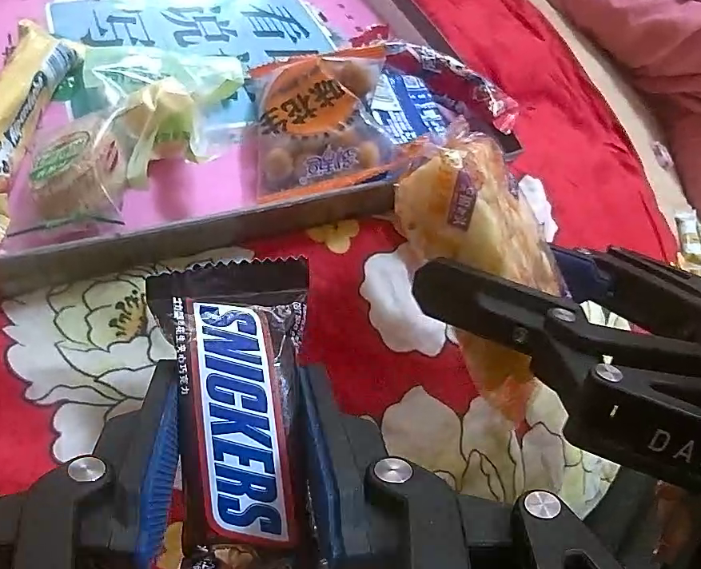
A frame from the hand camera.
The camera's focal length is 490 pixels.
- Depth estimate for point (256, 51), please. [centimetres]
- Approx. 25.0 centimetres.
- What's the depth to point (109, 152)? [centimetres]
- Approx. 14.7 centimetres.
- What's the distance between point (261, 29) and point (22, 152)? [centimetres]
- Approx. 16.6 centimetres.
